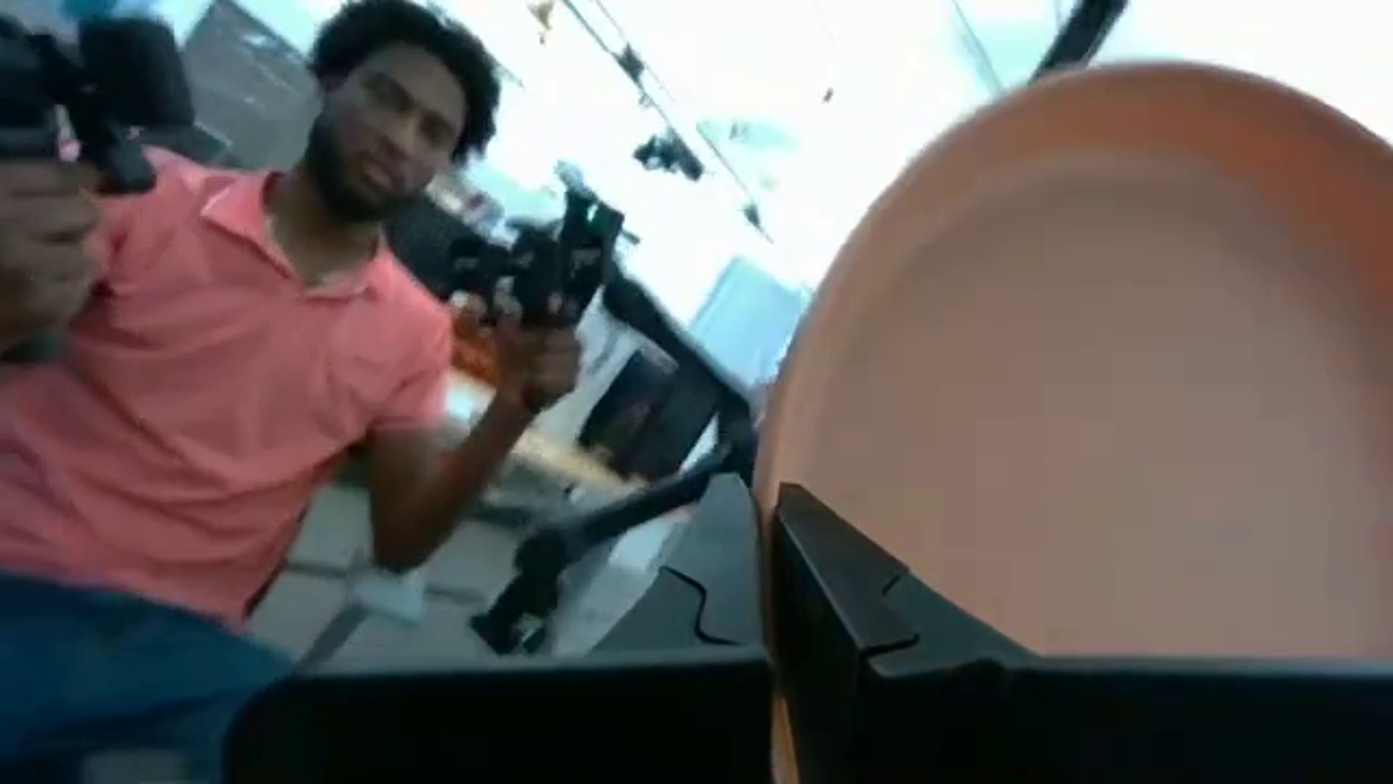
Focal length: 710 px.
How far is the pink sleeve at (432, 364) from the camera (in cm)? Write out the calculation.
Physical span ~ 12.4 cm
Endpoints: (406, 427), (449, 325)
Apparent span = sqrt((449 - 406)**2 + (427 - 325)**2) = 111 px
Distance = focal length * physical span / apparent span = 710 * 12.4 / 111 = 79.3 cm
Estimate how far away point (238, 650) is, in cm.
78.0
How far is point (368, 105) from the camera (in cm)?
65.7
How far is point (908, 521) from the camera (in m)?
0.129
